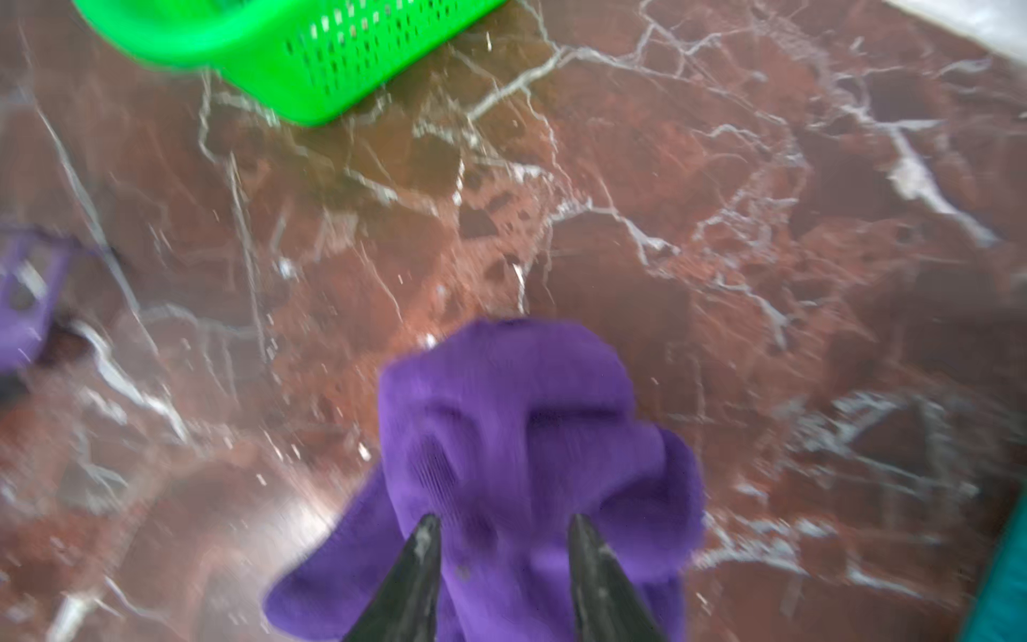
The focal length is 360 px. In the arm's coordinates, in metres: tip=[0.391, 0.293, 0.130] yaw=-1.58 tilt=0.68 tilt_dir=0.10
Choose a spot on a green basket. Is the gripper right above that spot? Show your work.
Green basket: pixel (308, 54)
Going straight down, the gripper lands at: (514, 461)
Error right in the picture ≈ -0.105 m
Error up in the picture ≈ 0.201 m
Picture right, in the arm's axes = (cos(yaw), sin(yaw)) = (cos(-1.58), sin(-1.58)) = (-0.009, -1.000)
Picture up, in the arm's axes = (-sin(yaw), cos(yaw)) = (1.000, -0.009)
Move = error right × picture right + error up × picture up = -0.105 × (-0.009, -1.000) + 0.201 × (1.000, -0.009) = (0.202, 0.103) m
Target = tip + move = (0.391, 0.293) + (0.202, 0.103) = (0.593, 0.396) m
Length of the move = √(0.202² + 0.103²) = 0.227 m
Lined up (within 0.02 m)? 0.227 ≥ 0.02, so no
